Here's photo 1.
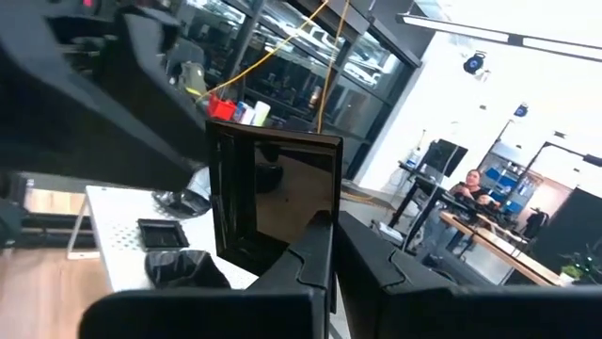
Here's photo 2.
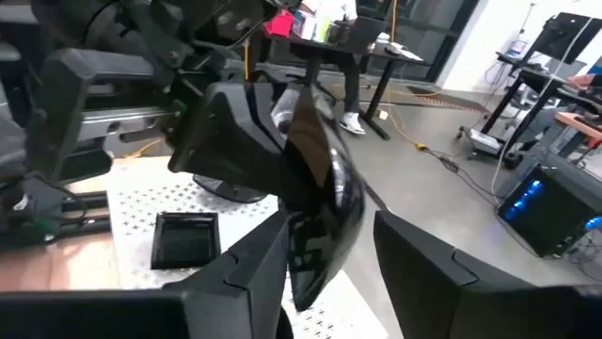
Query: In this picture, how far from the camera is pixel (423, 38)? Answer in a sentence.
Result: The depth of pixel (423, 38) is 4.40m.
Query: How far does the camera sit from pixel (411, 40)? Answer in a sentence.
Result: The camera sees pixel (411, 40) at a depth of 4.35m.
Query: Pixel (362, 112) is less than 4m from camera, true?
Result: yes
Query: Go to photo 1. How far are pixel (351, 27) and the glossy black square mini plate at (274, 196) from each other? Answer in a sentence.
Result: The distance from pixel (351, 27) to the glossy black square mini plate at (274, 196) is 4.36m.
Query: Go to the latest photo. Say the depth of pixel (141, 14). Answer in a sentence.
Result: Pixel (141, 14) has a depth from the camera of 0.17m.
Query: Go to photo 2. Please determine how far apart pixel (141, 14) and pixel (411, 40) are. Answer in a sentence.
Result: Between pixel (141, 14) and pixel (411, 40), the distance is 4.81m.
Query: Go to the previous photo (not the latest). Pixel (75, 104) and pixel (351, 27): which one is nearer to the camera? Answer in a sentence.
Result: The nearer to the camera, of pixel (75, 104) and pixel (351, 27), is pixel (75, 104).
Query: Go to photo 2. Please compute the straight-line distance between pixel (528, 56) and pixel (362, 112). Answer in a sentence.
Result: The segment joining pixel (528, 56) and pixel (362, 112) has a length of 1.54m.
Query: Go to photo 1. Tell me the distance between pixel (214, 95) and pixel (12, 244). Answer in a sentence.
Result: In the real scene, pixel (214, 95) and pixel (12, 244) are separated by 2.03m, point to point.
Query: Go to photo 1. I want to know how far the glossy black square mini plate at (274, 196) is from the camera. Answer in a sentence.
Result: The glossy black square mini plate at (274, 196) appears at a camera distance of 0.13m.
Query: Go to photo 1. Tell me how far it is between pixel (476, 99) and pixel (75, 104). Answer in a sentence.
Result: The real-world distance between pixel (476, 99) and pixel (75, 104) is approximately 5.50m.
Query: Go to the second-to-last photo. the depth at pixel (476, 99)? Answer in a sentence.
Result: Measured from the camera, pixel (476, 99) is 4.75m away.
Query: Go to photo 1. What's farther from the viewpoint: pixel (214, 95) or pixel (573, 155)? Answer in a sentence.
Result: In terms of distance to the camera, between pixel (214, 95) and pixel (573, 155) the larger belongs to pixel (573, 155).
